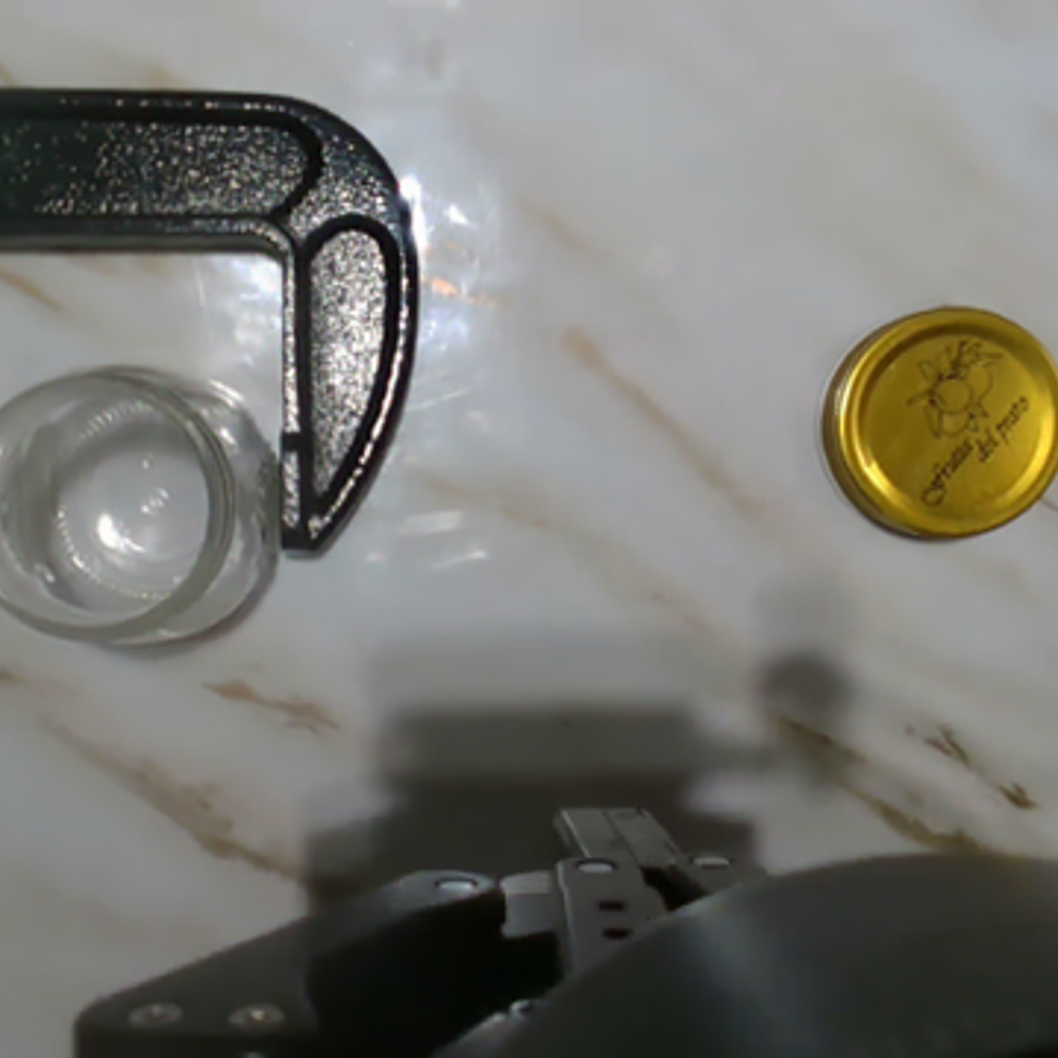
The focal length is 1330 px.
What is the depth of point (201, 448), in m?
0.338
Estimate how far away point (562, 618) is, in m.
0.427
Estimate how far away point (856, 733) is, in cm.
42.8
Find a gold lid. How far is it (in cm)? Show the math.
Position in the image: (947, 407)
Opposite edges: (946, 310), (946, 536)
Apparent size = 536 - 310 = 226 px
True size ≈ 6.9 cm
Depth = focal length · true size / apparent size = 1330 · 6.9 / 226 = 40.6 cm
